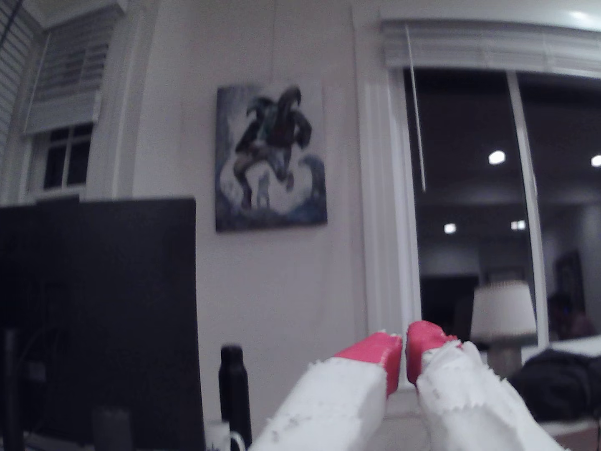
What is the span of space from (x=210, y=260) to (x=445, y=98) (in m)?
1.133

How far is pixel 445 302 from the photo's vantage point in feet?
6.053

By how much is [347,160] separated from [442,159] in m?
0.374

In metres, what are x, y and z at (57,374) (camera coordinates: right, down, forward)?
(-0.423, 0.246, 0.734)

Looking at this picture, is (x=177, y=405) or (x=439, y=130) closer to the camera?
(x=177, y=405)

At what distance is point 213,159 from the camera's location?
200.0 cm

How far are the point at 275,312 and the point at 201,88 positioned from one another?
96.7 cm

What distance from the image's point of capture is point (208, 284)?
1932 millimetres

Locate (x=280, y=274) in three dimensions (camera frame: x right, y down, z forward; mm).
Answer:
(-75, 183, 1907)

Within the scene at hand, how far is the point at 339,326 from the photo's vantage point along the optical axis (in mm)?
1847

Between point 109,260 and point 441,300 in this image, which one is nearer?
point 109,260

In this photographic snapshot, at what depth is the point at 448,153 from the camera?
1.946m

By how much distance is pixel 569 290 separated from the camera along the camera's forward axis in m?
1.812

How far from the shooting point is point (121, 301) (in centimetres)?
78.2

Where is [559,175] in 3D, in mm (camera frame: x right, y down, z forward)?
(1050, -213, 1893)

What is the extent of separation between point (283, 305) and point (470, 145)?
0.961 metres

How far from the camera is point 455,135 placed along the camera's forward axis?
6.414 feet

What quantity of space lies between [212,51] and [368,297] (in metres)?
1.224

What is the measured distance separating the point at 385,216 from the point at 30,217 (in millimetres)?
1358

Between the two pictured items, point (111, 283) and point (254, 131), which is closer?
point (111, 283)

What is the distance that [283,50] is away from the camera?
6.707ft
